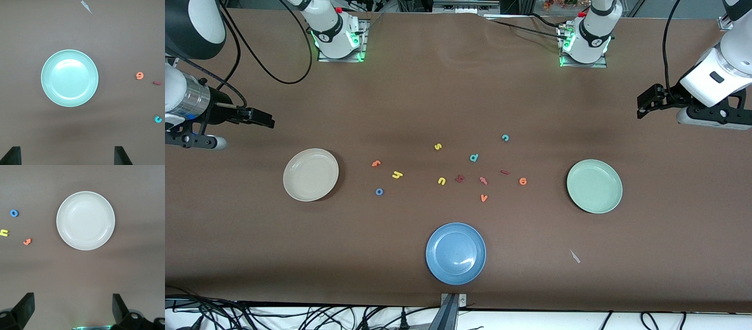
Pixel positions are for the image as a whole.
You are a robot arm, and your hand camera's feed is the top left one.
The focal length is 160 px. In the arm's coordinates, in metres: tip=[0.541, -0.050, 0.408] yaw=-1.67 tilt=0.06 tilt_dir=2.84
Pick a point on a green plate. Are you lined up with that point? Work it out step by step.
Green plate: pixel (70, 77)
Where the gripper would land: (76, 91)
Offset right in the image ≈ -0.023 m
Offset up in the image ≈ 0.048 m
Image right, in the arm's axes = (cos(yaw), sin(yaw)) = (cos(-1.67), sin(-1.67)) = (-0.099, -0.995)
Image up, in the arm's axes = (-sin(yaw), cos(yaw)) = (0.995, -0.099)
Move = offset right * image right + offset up * image up = -0.023 * (-0.099, -0.995) + 0.048 * (0.995, -0.099) = (0.050, 0.018) m
New position = tip + move = (0.541, -0.050) + (0.050, 0.018) = (0.591, -0.032) m
Length of the move = sqrt(0.050^2 + 0.018^2) = 0.053 m
Lined up (within 0.02 m)? 0.053 >= 0.02, so no
